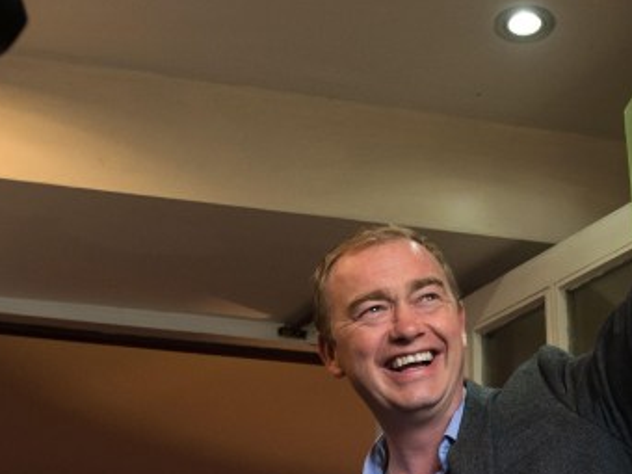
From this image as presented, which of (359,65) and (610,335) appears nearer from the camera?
(610,335)

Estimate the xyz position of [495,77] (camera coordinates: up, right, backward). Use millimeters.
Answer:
(365, 412, -2898)

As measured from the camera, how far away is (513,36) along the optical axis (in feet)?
9.02

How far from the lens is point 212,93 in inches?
117

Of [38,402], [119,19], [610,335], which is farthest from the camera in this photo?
[38,402]

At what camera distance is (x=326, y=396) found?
4.72m

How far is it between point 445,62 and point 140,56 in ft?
2.21

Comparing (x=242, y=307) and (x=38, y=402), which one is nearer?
(x=242, y=307)

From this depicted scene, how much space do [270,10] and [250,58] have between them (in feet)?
0.65

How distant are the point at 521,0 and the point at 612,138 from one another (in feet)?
2.08

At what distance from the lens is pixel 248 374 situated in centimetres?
456

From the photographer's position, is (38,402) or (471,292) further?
(38,402)

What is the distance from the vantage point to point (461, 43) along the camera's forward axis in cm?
278

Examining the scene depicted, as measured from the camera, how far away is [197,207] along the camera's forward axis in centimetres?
282

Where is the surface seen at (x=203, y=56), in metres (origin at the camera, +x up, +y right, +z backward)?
(0.39, -0.24, -2.89)

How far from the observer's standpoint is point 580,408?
148 centimetres

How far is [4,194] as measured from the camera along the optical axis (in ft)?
9.19

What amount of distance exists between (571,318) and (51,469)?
3.50 metres

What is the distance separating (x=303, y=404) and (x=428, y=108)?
6.68ft

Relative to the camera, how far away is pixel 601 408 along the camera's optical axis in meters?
1.46

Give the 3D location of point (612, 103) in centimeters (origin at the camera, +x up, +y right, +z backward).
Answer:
(32, 70, -297)

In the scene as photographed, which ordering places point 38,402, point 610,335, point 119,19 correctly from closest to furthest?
point 610,335 → point 119,19 → point 38,402

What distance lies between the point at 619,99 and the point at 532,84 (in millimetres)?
219
